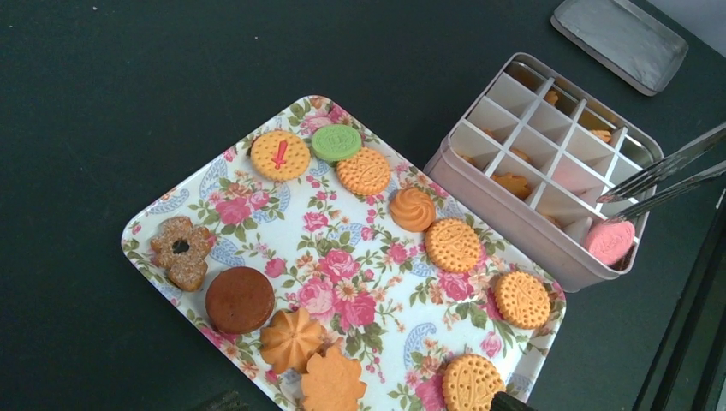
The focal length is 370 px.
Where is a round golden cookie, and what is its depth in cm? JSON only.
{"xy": [281, 151], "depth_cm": 30.8}
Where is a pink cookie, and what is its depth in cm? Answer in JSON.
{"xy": [609, 240], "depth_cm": 29.6}
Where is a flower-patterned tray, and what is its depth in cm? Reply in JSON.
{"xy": [407, 314], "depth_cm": 28.7}
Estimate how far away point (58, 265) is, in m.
0.248
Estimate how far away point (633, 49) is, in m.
0.552
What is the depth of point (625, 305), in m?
0.343
